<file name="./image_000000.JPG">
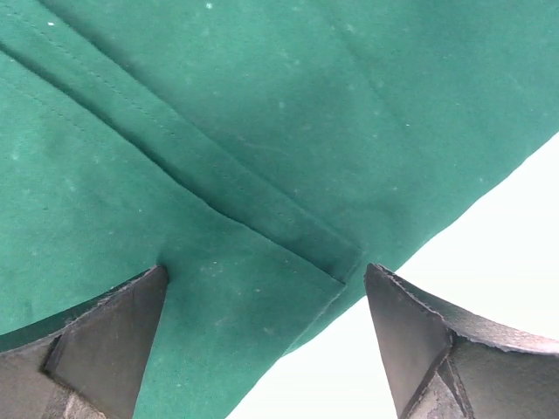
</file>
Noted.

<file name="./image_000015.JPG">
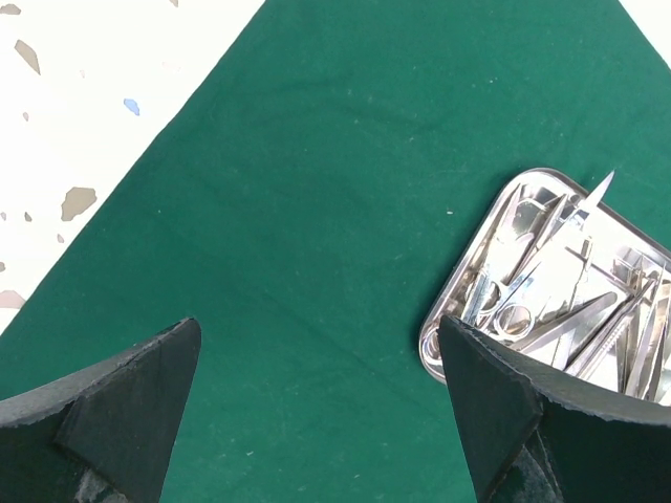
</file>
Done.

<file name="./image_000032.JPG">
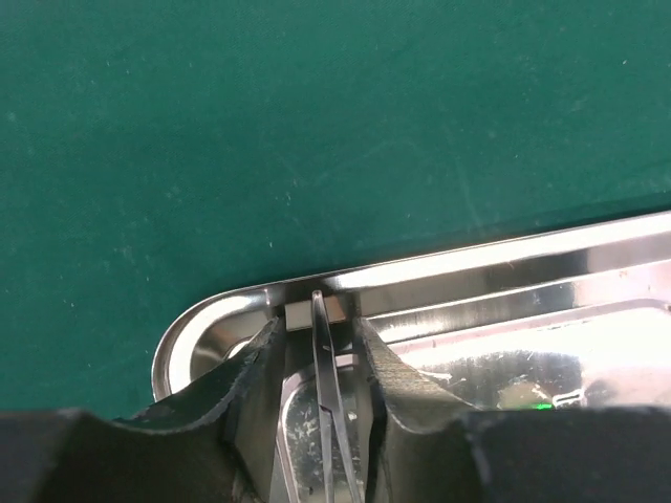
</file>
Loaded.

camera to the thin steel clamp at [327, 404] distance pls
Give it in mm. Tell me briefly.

Roughly 154 mm from the viewpoint.

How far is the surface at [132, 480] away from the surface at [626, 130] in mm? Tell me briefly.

176 mm or so.

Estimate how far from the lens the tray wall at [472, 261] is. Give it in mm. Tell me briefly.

Roughly 150 mm from the viewpoint.

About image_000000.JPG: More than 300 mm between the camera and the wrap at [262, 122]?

no

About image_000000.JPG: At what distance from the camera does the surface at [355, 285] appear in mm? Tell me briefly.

176 mm or so.

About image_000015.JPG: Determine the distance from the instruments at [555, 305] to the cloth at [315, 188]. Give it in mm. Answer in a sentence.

They're about 199 mm apart.

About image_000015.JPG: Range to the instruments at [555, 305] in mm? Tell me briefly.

Roughly 302 mm from the viewpoint.

